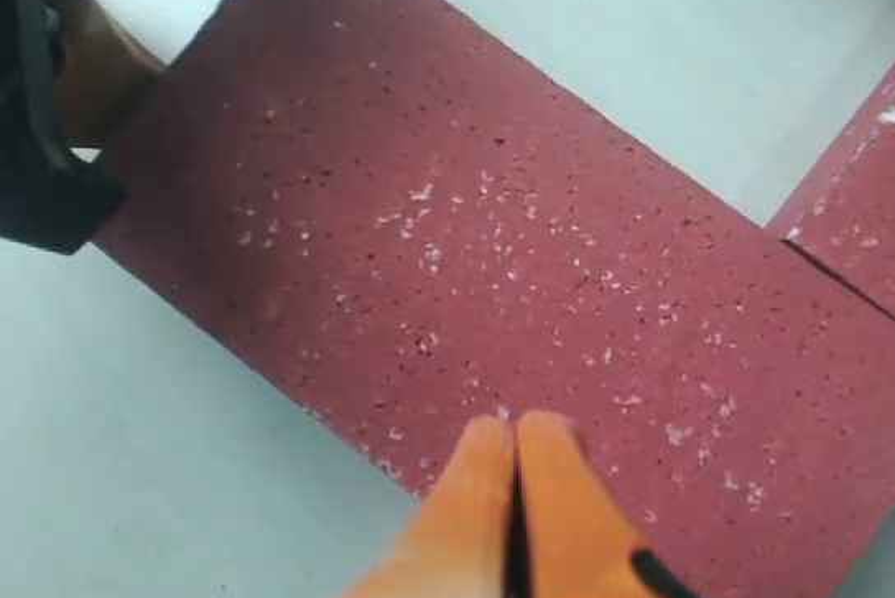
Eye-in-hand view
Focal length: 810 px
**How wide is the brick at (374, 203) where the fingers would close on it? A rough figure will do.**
Approximately 0.11 m.

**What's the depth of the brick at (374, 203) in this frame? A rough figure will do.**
Approximately 0.23 m.

